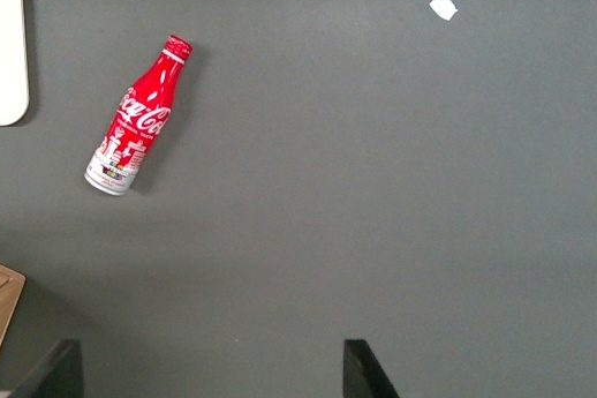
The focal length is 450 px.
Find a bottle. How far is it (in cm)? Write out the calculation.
Pixel: (144, 109)
Edge pixels: (100, 188), (183, 41)
Apparent span = sqrt((183 - 100)^2 + (188 - 41)^2) = 169 px
Physical span ≈ 18.4 cm
Depth = focal length * physical span / apparent span = 450 * 18.4 / 169 = 49.0 cm
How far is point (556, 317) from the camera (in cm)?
56.4
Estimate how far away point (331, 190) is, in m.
0.54
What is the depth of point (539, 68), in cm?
49.8
